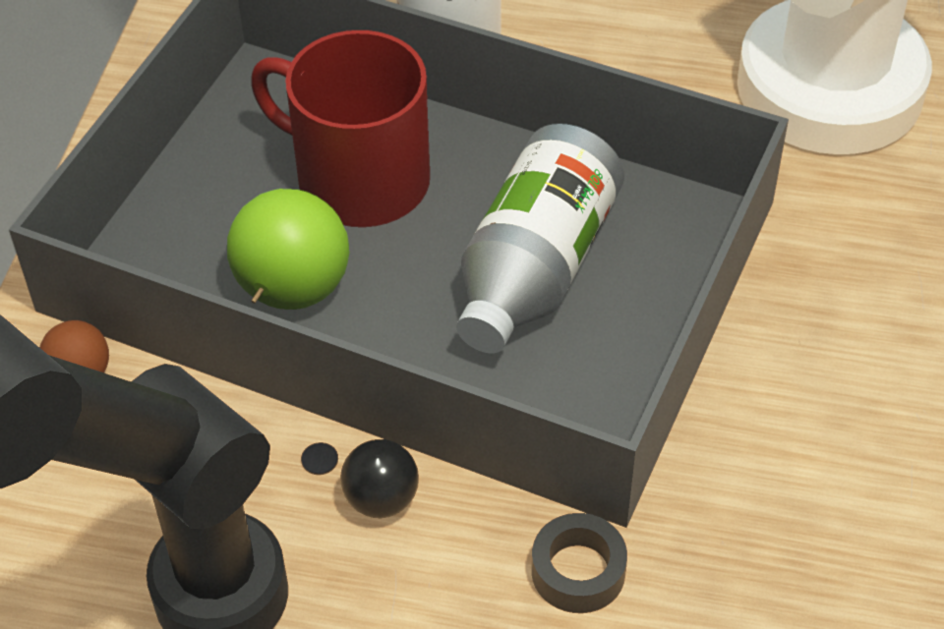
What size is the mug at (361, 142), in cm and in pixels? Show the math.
Real size ~ 12.0 cm
Edges: (323, 38), (390, 222)
Size in the image = sqrt((390 - 323)**2 + (222 - 38)**2) = 196 px
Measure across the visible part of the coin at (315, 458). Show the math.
Real size ~ 2.0 cm
Edges: (301, 458), (337, 458)
Size in the image = 337 - 301 = 36 px
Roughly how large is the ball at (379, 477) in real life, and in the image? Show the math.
Real size ~ 4.2 cm
Edges: (379, 439), (379, 517)
Size in the image = 517 - 439 = 78 px
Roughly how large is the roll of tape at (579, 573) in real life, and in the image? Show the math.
Real size ~ 5.4 cm
Edges: (579, 513), (579, 612)
Size in the image = 612 - 513 = 99 px
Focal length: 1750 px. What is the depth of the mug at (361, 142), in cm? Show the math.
Distance from the camera = focal length * real size / size in the image = 1750 * 12.0 / 196 = 107.1 cm
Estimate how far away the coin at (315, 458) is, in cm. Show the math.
Distance from the camera = focal length * real size / size in the image = 1750 * 2.0 / 36 = 97.2 cm
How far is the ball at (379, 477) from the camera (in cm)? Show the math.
Distance from the camera = focal length * real size / size in the image = 1750 * 4.2 / 78 = 94.2 cm
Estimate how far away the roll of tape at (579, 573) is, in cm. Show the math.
Distance from the camera = focal length * real size / size in the image = 1750 * 5.4 / 99 = 95.5 cm
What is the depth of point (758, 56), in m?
1.134
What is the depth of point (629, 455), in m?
0.901
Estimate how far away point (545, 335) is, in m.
1.034
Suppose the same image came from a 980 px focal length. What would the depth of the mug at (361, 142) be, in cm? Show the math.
Distance from the camera = focal length * real size / size in the image = 980 * 12.0 / 196 = 60.0 cm
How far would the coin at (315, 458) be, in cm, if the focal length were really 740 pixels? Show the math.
Distance from the camera = focal length * real size / size in the image = 740 * 2.0 / 36 = 41.1 cm
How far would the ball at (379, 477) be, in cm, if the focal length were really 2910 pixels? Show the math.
Distance from the camera = focal length * real size / size in the image = 2910 * 4.2 / 78 = 156.7 cm
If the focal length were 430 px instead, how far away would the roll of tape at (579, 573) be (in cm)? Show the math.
Distance from the camera = focal length * real size / size in the image = 430 * 5.4 / 99 = 23.5 cm
